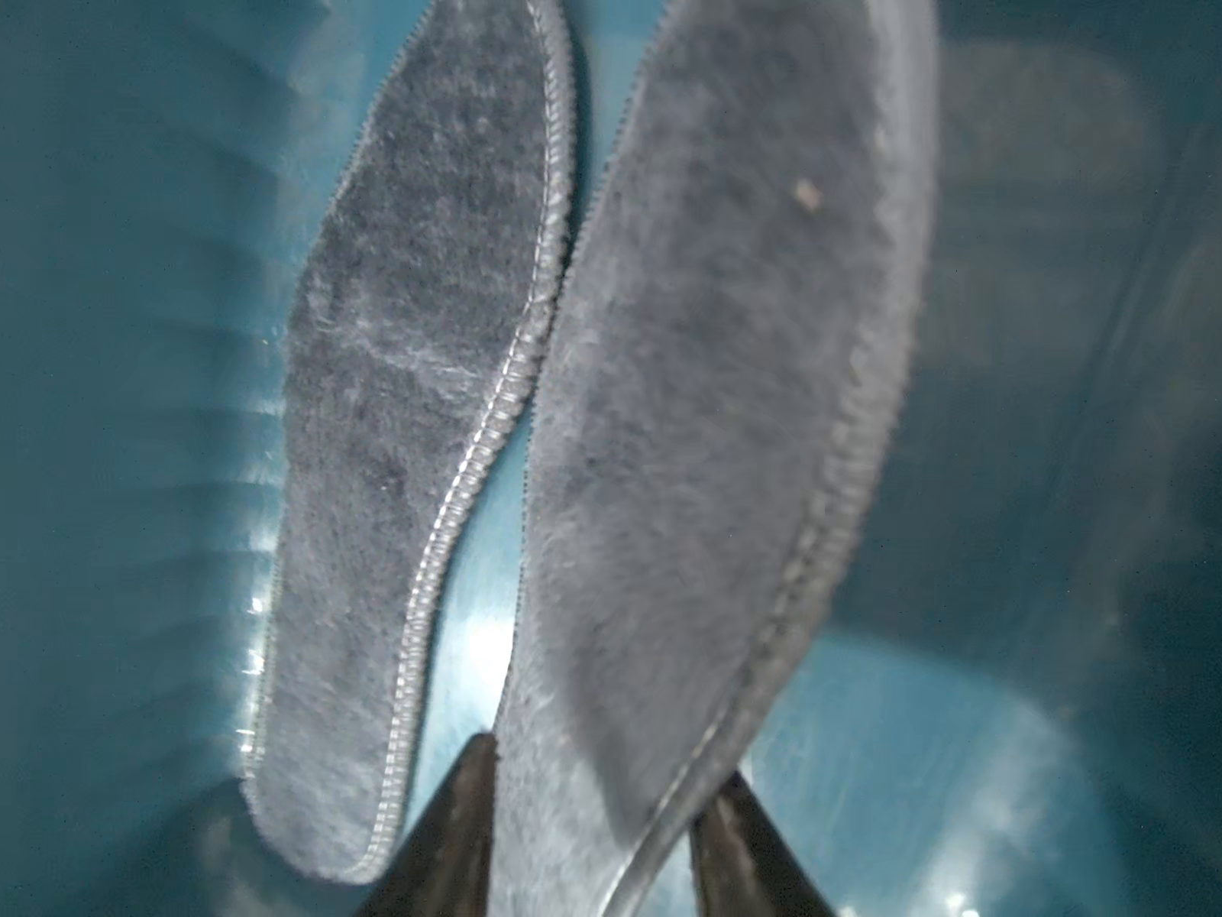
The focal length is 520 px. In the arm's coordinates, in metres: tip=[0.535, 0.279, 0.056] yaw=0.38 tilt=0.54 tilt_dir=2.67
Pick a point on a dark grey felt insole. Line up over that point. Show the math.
Dark grey felt insole: pixel (428, 288)
Going straight down, the gripper lands at: (638, 678)
Offset right in the picture ≈ -0.053 m
Offset up in the picture ≈ 0.088 m
Picture right, in the arm's axes = (cos(yaw), sin(yaw)) = (cos(0.38), sin(0.38)) = (0.929, 0.371)
Picture up, in the arm's axes = (-sin(yaw), cos(yaw)) = (-0.371, 0.929)
Move = offset right · picture right + offset up · picture up = -0.053 · (0.929, 0.371) + 0.088 · (-0.371, 0.929) = (-0.082, 0.062) m
New position = tip + move = (0.535, 0.279) + (-0.082, 0.062) = (0.453, 0.341) m
Distance to move = √((-0.082)² + 0.062²) = 0.103 m
Lined up before moving (within 0.02 m)? 0.103 ≥ 0.02, so no
